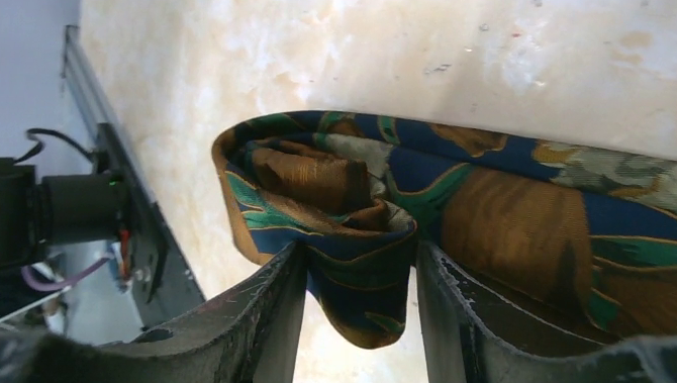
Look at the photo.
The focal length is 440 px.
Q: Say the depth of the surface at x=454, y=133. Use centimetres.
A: It's about 14.3 cm away.
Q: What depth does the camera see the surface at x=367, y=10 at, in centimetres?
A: I'd estimate 17.7 cm.
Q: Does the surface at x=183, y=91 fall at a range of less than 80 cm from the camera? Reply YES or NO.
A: YES
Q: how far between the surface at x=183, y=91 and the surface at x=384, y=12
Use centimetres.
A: Somewhere around 20.3 cm.
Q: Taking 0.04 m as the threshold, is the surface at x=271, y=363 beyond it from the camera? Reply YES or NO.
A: YES
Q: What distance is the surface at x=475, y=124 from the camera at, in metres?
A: About 0.143 m.
